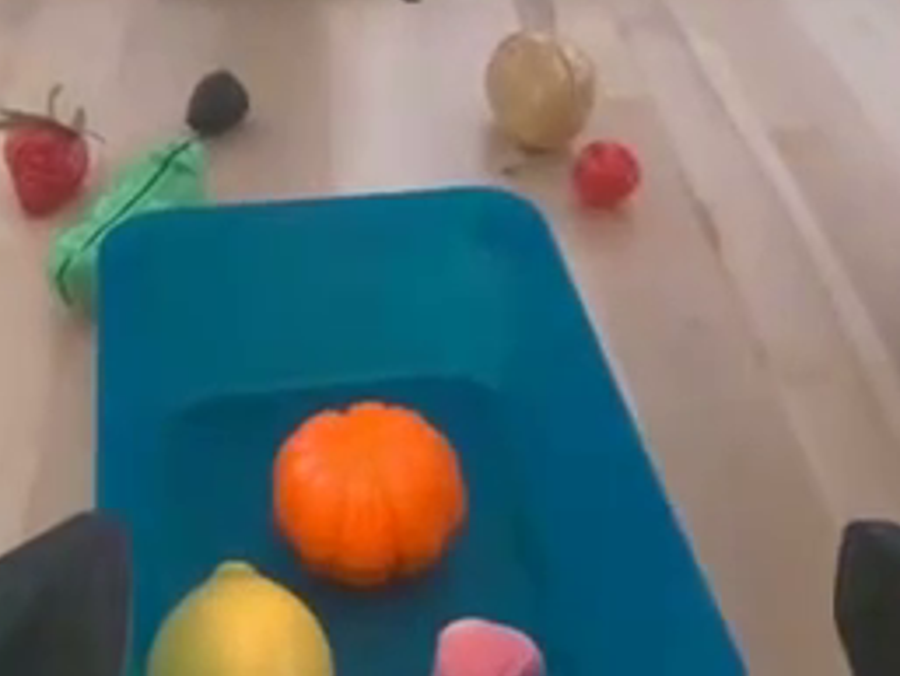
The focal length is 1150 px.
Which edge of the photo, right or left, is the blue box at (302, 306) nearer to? left
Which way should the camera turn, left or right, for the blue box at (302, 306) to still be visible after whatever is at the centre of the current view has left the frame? left
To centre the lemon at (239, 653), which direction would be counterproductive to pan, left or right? right
